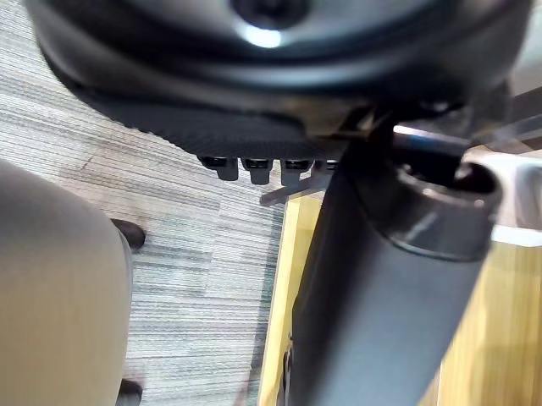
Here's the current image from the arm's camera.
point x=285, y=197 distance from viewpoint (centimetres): 52
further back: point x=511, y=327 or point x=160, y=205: point x=160, y=205
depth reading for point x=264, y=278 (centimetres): 61
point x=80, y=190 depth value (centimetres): 45
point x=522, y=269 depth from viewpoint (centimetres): 28
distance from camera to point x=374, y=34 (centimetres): 4
